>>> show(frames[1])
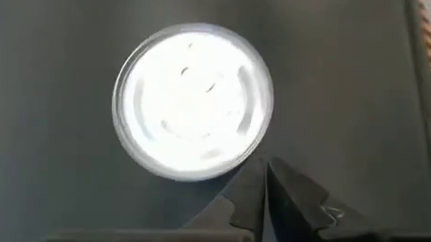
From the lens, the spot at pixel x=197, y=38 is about 16.4 centimetres away.
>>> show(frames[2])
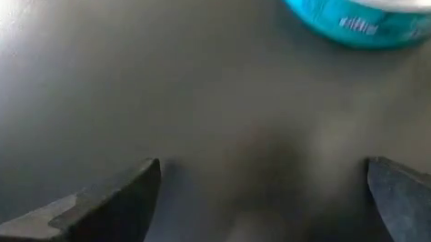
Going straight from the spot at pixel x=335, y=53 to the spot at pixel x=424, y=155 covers 5.0 centimetres.
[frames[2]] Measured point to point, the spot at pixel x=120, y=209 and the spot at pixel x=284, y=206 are 6.0 centimetres apart.
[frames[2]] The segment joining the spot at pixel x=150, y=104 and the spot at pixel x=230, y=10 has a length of 5.1 centimetres.
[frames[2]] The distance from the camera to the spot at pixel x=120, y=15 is 13.1 centimetres.
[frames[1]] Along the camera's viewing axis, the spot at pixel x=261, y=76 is 15.8 centimetres out.
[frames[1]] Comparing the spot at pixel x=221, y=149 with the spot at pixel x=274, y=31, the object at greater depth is the spot at pixel x=274, y=31.
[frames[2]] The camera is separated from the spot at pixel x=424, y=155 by 10.3 centimetres.
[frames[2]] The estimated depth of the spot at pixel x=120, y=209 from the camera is 8.0 centimetres.
